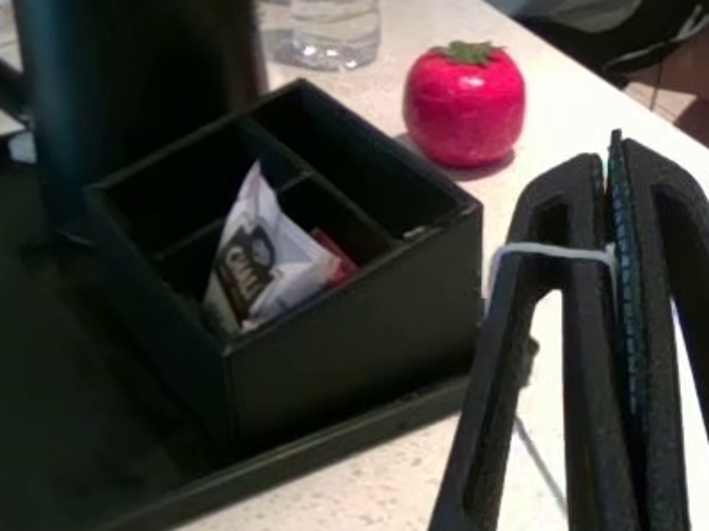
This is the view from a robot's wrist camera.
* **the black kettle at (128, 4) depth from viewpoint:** 58 centimeters
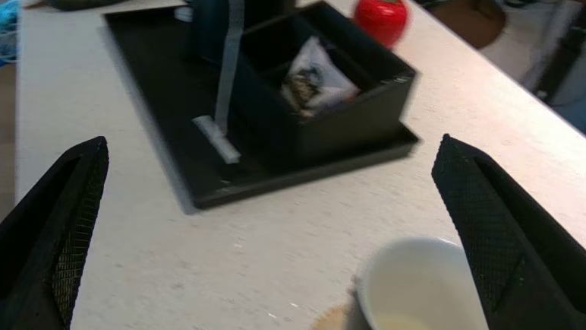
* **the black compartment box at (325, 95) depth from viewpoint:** 44 centimeters
